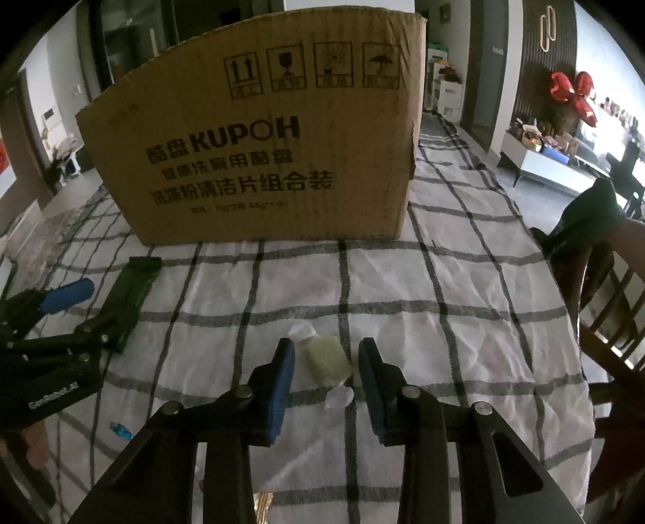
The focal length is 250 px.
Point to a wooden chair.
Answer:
(629, 247)

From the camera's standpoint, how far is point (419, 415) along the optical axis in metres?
0.063

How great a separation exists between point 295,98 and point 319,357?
0.129m

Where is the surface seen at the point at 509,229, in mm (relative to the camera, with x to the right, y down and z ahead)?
(164, -44, 176)

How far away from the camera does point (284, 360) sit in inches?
3.92

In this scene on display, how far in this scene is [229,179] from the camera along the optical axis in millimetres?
135

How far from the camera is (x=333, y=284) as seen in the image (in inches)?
6.12

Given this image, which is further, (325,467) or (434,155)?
(434,155)

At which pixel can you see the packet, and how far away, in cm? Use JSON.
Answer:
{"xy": [129, 304], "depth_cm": 14.6}

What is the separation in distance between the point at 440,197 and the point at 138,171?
0.827ft

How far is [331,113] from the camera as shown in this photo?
101 millimetres

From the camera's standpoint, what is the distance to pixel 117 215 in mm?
246

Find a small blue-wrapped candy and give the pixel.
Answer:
(120, 429)

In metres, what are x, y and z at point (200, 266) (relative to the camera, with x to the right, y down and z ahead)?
(-0.096, -0.008, 0.173)

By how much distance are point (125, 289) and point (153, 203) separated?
0.243ft

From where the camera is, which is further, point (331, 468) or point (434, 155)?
point (434, 155)

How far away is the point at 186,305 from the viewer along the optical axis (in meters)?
0.152

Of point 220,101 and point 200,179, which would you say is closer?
point 220,101

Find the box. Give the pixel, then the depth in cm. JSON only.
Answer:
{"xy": [266, 133], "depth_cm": 11.1}

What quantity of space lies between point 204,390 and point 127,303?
0.101 metres

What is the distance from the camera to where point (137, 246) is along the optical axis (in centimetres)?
19.8
